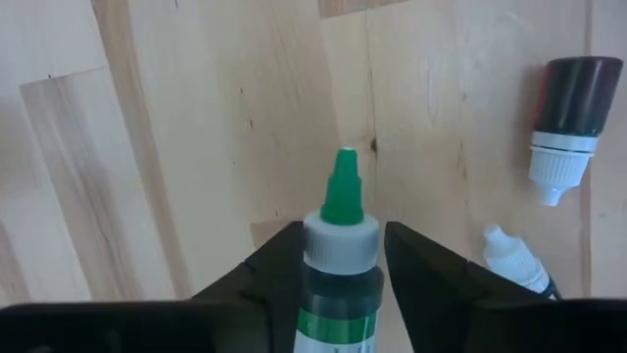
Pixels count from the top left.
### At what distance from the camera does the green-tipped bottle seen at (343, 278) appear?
Roughly 9.9cm from the viewpoint.

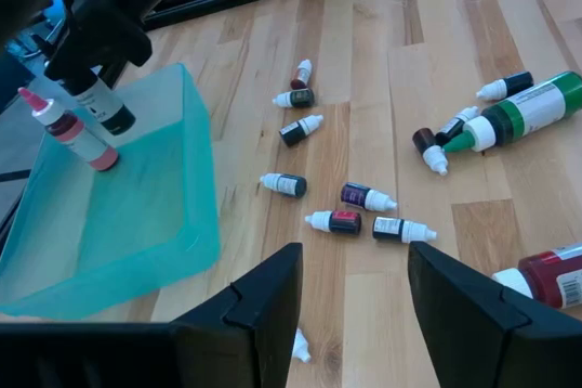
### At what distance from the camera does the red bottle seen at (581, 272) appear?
Roughly 20.5cm from the viewpoint.

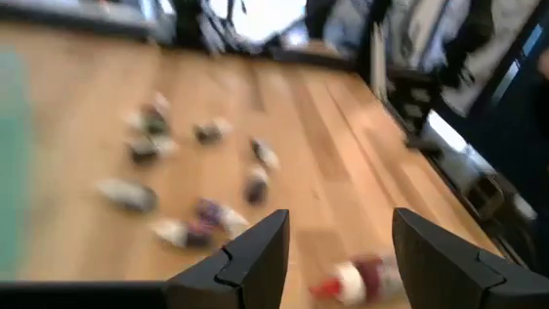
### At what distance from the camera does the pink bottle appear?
Roughly 24.7cm from the viewpoint.

